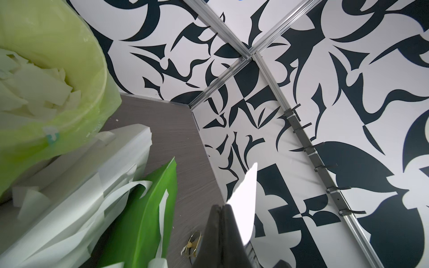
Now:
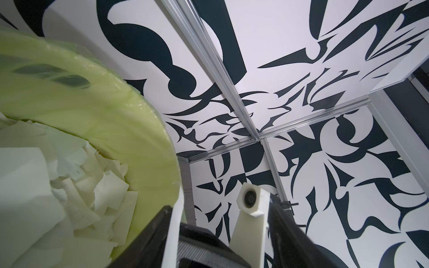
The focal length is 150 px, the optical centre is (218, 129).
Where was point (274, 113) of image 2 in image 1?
[252, 9]
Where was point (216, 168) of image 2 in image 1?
[216, 105]
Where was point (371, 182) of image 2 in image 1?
[392, 50]
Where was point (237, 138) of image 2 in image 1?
[227, 64]
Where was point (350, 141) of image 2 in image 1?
[361, 8]
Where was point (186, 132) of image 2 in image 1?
[163, 66]
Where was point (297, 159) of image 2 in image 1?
[296, 60]
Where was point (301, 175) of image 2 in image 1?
[304, 77]
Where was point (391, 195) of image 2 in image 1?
[421, 55]
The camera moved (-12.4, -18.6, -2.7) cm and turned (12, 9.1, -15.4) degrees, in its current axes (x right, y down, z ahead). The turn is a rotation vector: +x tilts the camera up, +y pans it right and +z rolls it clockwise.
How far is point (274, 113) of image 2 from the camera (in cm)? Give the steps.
Match in image 1: (252, 9)
Lens distortion: small, but non-square pixels can throw off triangulation
Depth ≈ 64.4 cm
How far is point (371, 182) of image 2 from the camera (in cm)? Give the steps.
Match in image 1: (392, 50)
Lens distortion: small, but non-square pixels can throw off triangulation
Depth ≈ 61.2 cm
